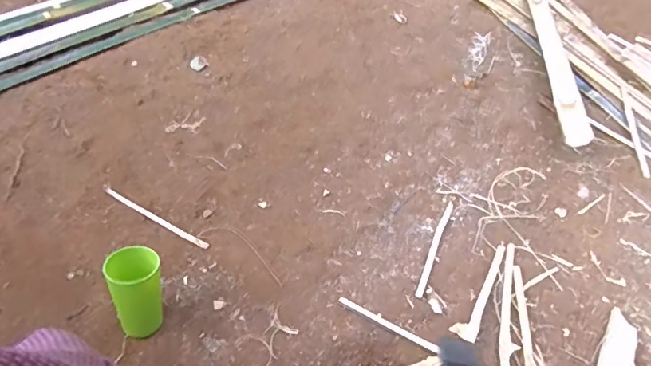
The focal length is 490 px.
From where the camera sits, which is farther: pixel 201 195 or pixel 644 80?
pixel 644 80

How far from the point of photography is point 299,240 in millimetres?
891

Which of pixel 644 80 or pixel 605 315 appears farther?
pixel 644 80

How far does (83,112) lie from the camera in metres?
1.062

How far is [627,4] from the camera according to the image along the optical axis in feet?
5.257

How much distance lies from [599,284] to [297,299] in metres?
0.520

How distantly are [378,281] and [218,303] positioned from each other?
27.2cm

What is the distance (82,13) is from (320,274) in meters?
0.951

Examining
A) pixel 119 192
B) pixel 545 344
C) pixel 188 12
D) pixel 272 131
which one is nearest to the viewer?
pixel 545 344

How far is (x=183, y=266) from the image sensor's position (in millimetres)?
857

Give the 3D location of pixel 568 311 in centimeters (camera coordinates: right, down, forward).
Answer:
(40.2, 21.2, 80.8)

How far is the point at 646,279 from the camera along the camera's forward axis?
2.803 feet

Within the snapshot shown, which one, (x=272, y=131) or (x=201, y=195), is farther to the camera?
(x=272, y=131)

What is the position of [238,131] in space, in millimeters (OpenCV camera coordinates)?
(-189, -112, 1062)

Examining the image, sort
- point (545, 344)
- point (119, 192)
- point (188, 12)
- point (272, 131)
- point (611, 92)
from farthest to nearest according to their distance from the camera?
1. point (188, 12)
2. point (611, 92)
3. point (272, 131)
4. point (119, 192)
5. point (545, 344)

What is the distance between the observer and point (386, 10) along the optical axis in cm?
143.8

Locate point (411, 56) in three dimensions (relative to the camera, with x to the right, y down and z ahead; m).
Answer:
(0.228, -0.336, 1.301)

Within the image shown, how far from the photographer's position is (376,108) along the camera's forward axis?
1.124 meters

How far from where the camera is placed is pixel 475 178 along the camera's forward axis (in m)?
1.006

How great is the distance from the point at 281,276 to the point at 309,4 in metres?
0.899

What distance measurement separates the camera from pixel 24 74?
1.123m

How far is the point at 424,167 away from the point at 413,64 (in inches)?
14.75

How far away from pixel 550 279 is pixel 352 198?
38.1cm
